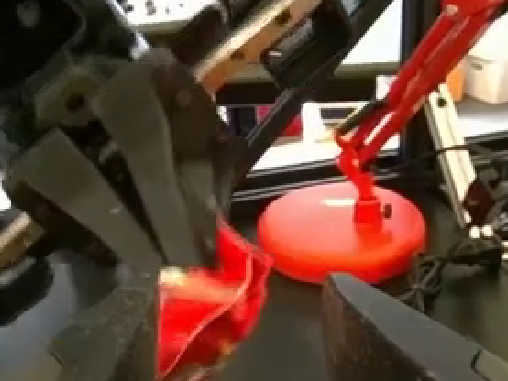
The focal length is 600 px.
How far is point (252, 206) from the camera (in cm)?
61.3
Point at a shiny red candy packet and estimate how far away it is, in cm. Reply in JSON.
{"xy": [211, 299], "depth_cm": 14.5}
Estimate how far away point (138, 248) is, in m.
0.184
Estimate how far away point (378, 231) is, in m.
0.501
